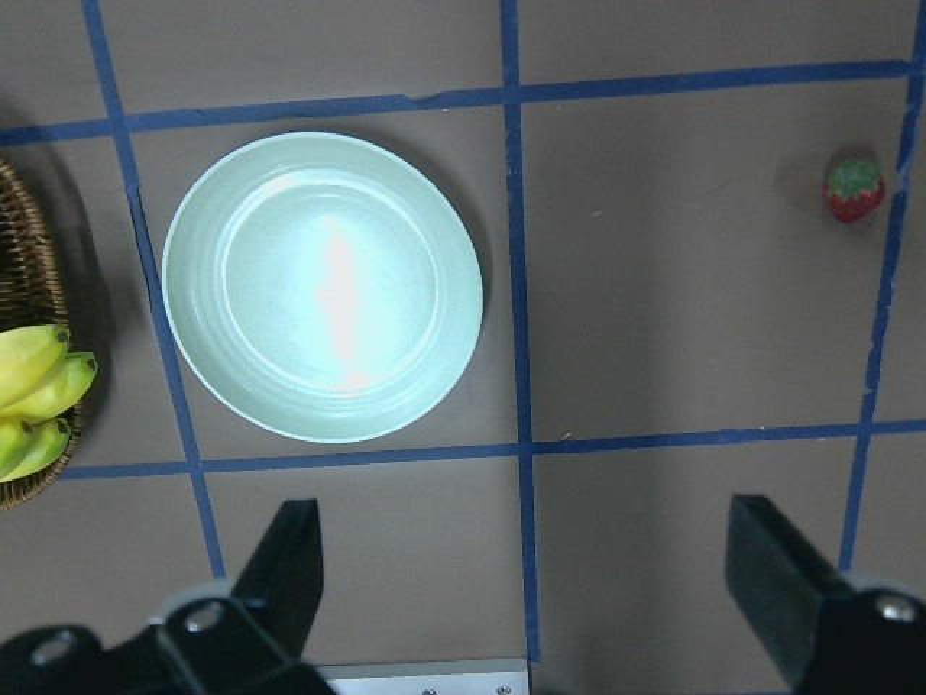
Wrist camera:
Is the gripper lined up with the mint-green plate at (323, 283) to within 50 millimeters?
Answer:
No.
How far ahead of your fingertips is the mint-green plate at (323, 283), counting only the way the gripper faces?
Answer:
11.1 inches.
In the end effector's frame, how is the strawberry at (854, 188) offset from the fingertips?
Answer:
8.0 inches to the right, 3.1 inches up and 10.1 inches forward.
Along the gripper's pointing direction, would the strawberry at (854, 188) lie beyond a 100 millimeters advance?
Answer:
Yes.
